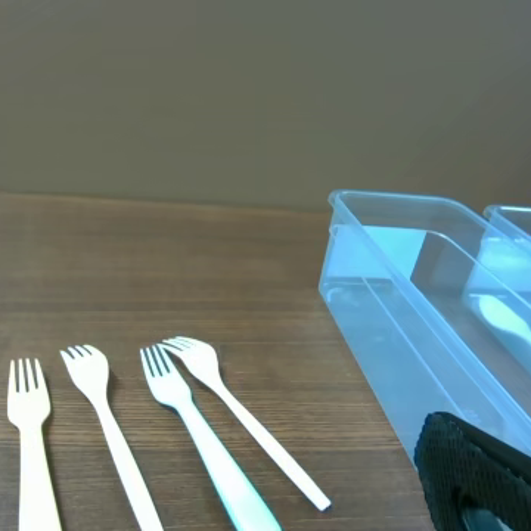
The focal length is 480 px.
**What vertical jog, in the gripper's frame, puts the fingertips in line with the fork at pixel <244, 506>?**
16.0 centimeters down

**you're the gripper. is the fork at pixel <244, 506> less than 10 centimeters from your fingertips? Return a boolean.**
false

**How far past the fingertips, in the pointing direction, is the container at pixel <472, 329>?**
30.5 centimeters

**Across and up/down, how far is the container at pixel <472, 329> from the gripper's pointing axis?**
25.8 centimeters to the right, 17.7 centimeters down

